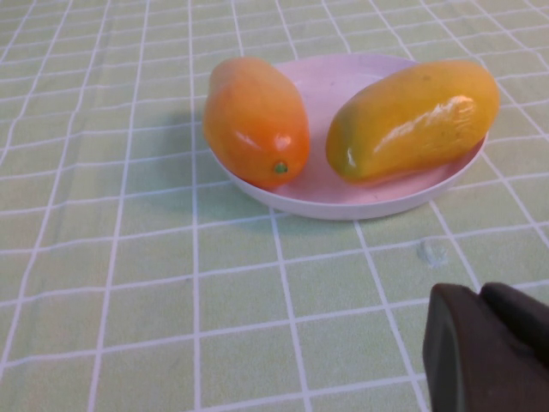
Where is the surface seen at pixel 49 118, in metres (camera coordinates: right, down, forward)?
(-0.182, -0.078, 0.430)

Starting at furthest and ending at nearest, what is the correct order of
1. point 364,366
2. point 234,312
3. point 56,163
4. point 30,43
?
1. point 30,43
2. point 56,163
3. point 234,312
4. point 364,366

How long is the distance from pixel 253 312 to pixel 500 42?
34.2cm

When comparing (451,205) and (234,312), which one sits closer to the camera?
(234,312)

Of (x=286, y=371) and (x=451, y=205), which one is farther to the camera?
(x=451, y=205)

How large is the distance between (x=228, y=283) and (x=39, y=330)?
99 millimetres

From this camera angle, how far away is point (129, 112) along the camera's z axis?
424 millimetres

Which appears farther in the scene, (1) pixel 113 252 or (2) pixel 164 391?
(1) pixel 113 252

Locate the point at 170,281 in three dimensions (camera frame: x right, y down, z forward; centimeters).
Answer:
(-5.5, 3.8, 28.4)

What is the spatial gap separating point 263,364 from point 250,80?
0.543ft

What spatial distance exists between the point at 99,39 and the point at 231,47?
146 millimetres

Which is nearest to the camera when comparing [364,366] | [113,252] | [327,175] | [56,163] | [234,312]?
[364,366]

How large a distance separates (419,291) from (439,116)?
0.09 metres

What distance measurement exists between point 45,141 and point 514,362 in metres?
0.40

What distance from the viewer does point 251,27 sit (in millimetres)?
520

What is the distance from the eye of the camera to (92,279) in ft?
0.95

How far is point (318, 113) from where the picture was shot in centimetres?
39.0

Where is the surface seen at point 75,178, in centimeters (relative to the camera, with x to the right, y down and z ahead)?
(-13.6, -2.4, 36.3)

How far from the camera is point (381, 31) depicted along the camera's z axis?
0.49m

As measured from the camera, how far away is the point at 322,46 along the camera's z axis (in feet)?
1.55

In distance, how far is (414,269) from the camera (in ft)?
0.90

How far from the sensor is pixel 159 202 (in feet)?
1.10

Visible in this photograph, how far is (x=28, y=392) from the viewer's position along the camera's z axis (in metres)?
0.24
